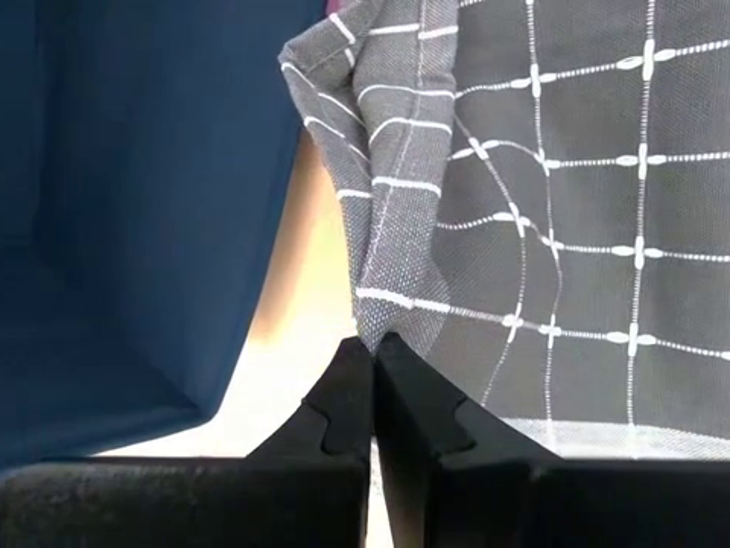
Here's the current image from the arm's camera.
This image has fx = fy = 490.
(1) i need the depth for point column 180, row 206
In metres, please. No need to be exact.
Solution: 0.27 metres
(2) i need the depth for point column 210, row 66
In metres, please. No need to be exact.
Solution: 0.25 metres
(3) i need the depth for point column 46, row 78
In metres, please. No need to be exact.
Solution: 0.34 metres
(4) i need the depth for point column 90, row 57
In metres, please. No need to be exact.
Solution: 0.31 metres
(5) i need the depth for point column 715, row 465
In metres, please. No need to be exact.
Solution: 0.04 metres
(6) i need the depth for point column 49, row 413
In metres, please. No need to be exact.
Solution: 0.21 metres
